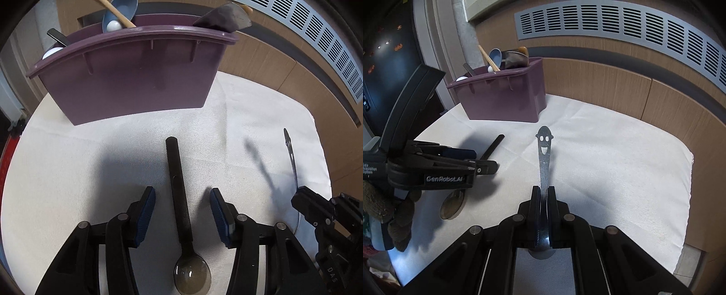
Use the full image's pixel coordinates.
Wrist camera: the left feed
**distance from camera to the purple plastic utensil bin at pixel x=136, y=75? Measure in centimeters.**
10.6 centimeters

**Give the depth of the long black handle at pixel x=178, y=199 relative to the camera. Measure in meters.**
0.118 meters

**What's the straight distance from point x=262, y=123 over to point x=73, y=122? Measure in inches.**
10.2 inches

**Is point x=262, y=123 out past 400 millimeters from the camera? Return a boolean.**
False

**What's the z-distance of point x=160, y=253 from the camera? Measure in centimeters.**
9.8 centimeters

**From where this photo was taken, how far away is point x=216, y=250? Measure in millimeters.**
103 millimeters

